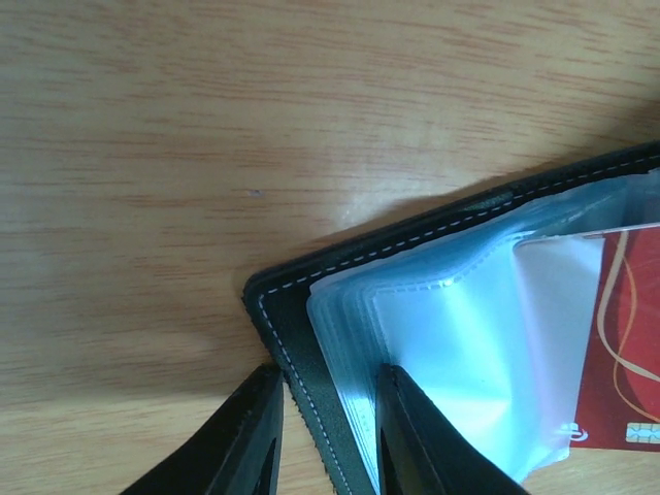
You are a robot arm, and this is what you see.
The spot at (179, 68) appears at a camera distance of 59 millimeters.
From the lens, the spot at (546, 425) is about 111 millimeters away.
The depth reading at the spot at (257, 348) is 90 millimeters.
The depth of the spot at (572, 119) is 80 millimeters.
